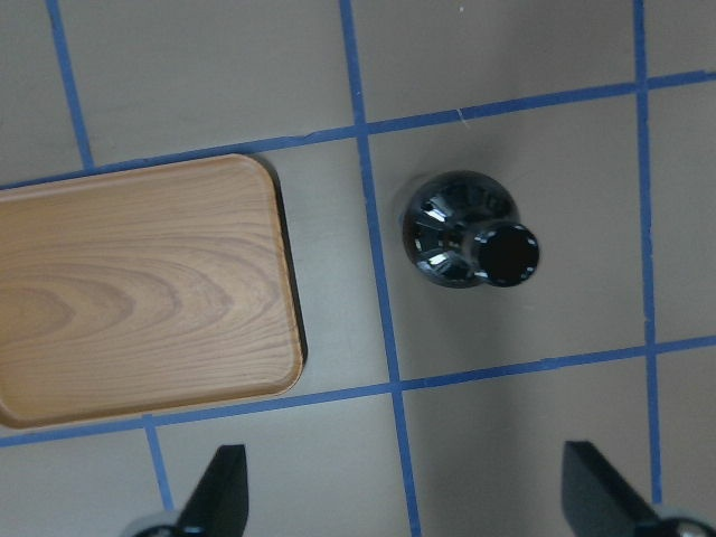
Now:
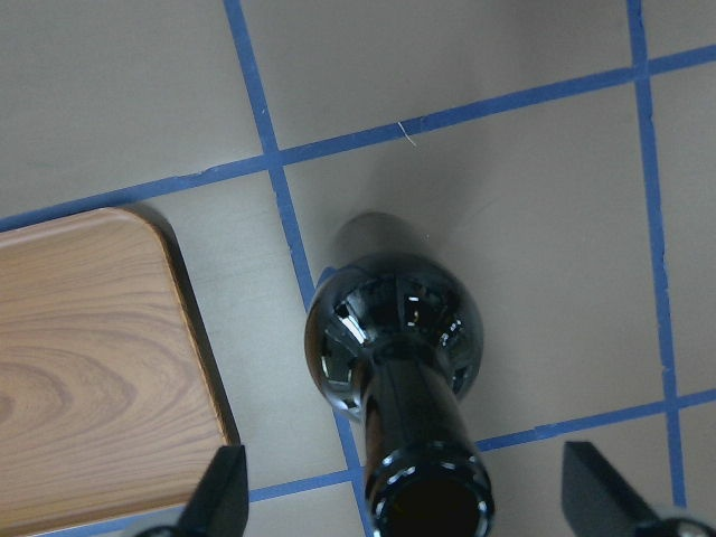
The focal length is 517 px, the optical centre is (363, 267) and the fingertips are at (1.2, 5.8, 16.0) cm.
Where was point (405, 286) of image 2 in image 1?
[473, 189]
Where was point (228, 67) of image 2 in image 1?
[335, 58]
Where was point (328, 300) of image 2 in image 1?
[416, 206]
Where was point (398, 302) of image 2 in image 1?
[469, 197]
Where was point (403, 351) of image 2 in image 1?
[477, 218]
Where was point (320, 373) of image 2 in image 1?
[414, 250]
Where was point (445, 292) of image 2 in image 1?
[502, 199]
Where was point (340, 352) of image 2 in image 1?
[430, 233]
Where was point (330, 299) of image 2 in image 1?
[417, 205]
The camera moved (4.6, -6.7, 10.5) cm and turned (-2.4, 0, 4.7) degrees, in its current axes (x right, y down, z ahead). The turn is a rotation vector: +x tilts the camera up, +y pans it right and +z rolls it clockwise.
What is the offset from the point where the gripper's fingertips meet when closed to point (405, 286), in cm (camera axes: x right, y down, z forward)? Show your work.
Same point in image 1: (473, 189)
Lens distortion: small
With the camera's turn undone = (473, 189) rotated by (2.4, 0, -4.7) degrees = (466, 158)
Shift in y = 158 − 286 = -128 px
Pixels from centre = 158 − 267 = -109 px
Depth = (focal length × move down − pixels from centre × move ahead) ÷ shift = (517 × (-6.7) − (-109) × 10.5) ÷ (-128) = (-3463.9 − (-1144.5)) ÷ (-128) = -2319.4 ÷ (-128) = 18.1 cm
Right of the camera = (x − centre x) × depth ÷ focal length = (405 − 363) × 18.1 ÷ 517 = 1.5 cm
Down from the camera = (y − centre y) × depth ÷ focal length = (286 − 267) × 18.1 ÷ 517 = 0.7 cm
Offset = (right, down, depth) − fingertips = (1.5, 0.7, 18.1) − (1.2, 5.8, 16.0) = (0.3, -5.1, 2.1) cm
Would closing now pinch that exact spot? no
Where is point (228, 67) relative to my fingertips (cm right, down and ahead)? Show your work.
Same point in image 1: (335, 58)
Lens distortion: small
With the camera's turn undone = (335, 58) rotated by (2.4, 0, -4.7) degrees = (316, 35)
Shift in x = 316 − 228 = 88 px
Pixels from centre = 316 − 363 = -47 px
Depth = (focal length × move right − pixels from centre × move ahead) ÷ shift = (517 × 4.6 − (-47) × 10.5) ÷ 88 = (2378.2 − (-493.5)) ÷ 88 = 2871.7 ÷ 88 = 32.6 cm
Right of the camera = (x − centre x) × depth ÷ focal length = (228 − 363) × 32.6 ÷ 517 = -8.5 cm
Down from the camera = (y − centre y) × depth ÷ focal length = (67 − 267) × 32.6 ÷ 517 = -12.6 cm
Offset = (right, down, depth) − fingertips = (-8.5, -12.6, 32.6) − (1.2, 5.8, 16.0) = (-9.7, -18.4, 16.6) cm
Would closing now pinch that exact spot? no
